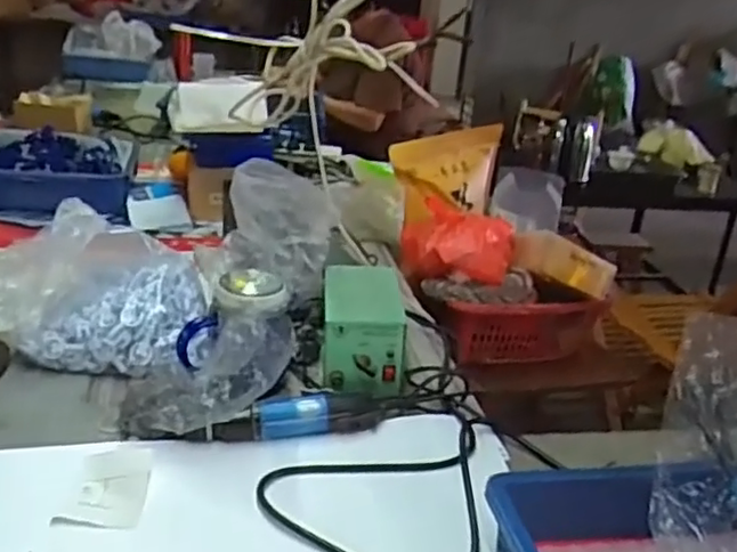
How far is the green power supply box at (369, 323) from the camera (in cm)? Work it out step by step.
Edge pixels: (366, 265), (361, 393)
Real span across the view: about 15.0 cm
Apparent span = sqrt((366 - 361)^2 + (393 - 265)^2) = 128 px
Focal length: about 740 px
Distance from the camera = focal length * real span / apparent span = 740 * 15.0 / 128 = 86.7 cm
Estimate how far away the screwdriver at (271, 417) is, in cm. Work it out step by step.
Edge pixels: (183, 435), (385, 415)
Real span across the view: about 20.7 cm
Apparent span = sqrt((385 - 183)^2 + (435 - 415)^2) = 203 px
Distance from the camera = focal length * real span / apparent span = 740 * 20.7 / 203 = 75.5 cm
